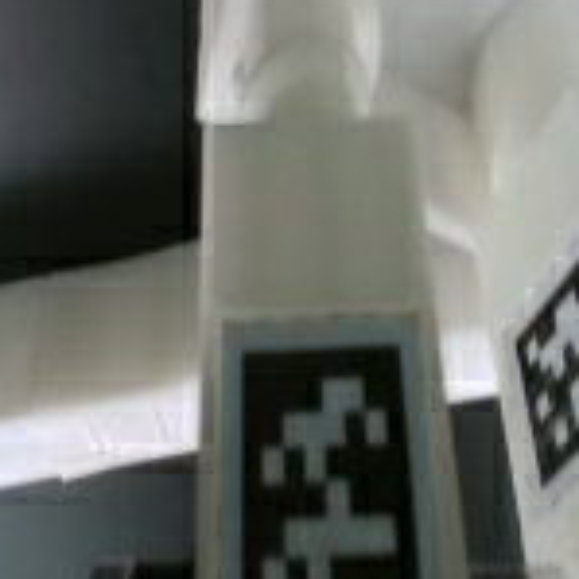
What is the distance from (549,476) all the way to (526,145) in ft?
0.141

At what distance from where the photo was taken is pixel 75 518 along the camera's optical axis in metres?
0.265

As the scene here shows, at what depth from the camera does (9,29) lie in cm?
15.3

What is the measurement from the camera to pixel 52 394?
178 mm

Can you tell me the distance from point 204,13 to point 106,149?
0.157 feet

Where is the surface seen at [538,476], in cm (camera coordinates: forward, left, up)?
(12.2, -4.9, -2.1)

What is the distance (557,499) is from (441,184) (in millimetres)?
52

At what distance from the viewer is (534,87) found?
0.459ft

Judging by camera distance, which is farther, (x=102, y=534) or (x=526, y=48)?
(x=102, y=534)

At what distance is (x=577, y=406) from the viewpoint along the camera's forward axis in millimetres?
116

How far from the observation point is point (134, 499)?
0.849 feet

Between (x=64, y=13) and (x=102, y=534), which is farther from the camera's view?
(x=102, y=534)

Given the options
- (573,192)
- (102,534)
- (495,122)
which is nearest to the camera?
(573,192)

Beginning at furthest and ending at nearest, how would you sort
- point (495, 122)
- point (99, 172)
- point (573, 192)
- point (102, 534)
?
point (102, 534)
point (99, 172)
point (495, 122)
point (573, 192)

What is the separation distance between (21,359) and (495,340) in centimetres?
13.4

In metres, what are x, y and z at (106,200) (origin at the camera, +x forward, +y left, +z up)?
(0.179, 0.054, 0.015)

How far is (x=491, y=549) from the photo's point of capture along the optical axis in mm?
291

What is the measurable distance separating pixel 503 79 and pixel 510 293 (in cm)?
3.1

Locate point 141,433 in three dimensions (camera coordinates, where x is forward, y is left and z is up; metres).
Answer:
(0.181, 0.044, -0.024)

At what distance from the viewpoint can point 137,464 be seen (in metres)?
0.247

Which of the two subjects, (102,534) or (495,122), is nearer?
(495,122)

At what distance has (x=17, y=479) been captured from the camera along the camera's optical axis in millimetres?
189

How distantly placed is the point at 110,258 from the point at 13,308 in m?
0.031
